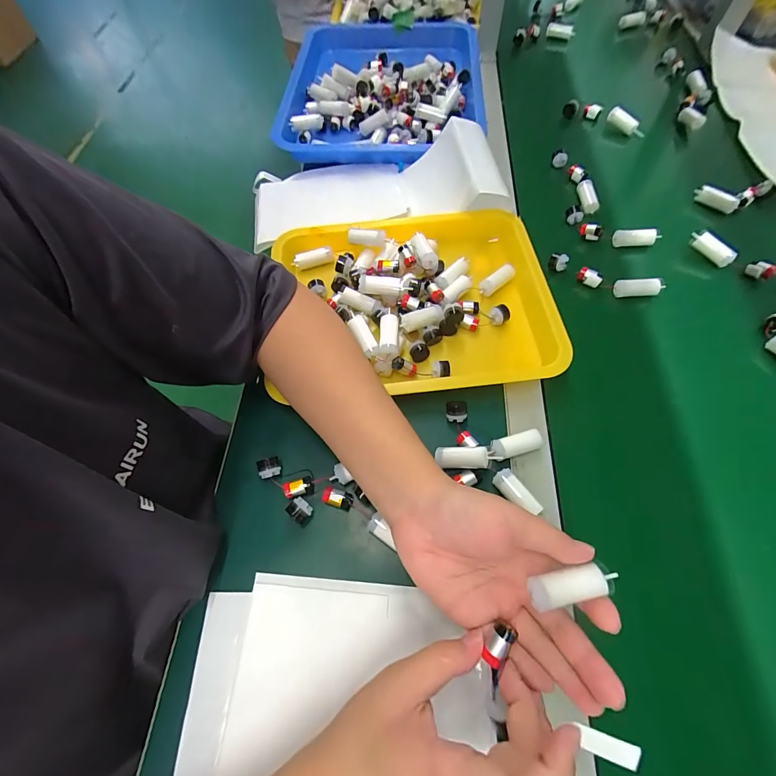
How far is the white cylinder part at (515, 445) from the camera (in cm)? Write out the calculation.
Endpoints: (488, 453), (542, 437)
Physical span: about 5.7 cm
Apparent span = sqrt((542 - 488)^2 + (453 - 437)^2) = 56 px
Focal length: about 370 px
Distance = focal length * physical span / apparent span = 370 * 5.7 / 56 = 37.7 cm
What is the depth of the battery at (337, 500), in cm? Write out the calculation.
Endpoints: (322, 493), (352, 503)
Physical span: about 3.1 cm
Apparent span = sqrt((352 - 322)^2 + (503 - 493)^2) = 32 px
Distance = focal length * physical span / apparent span = 370 * 3.1 / 32 = 35.8 cm
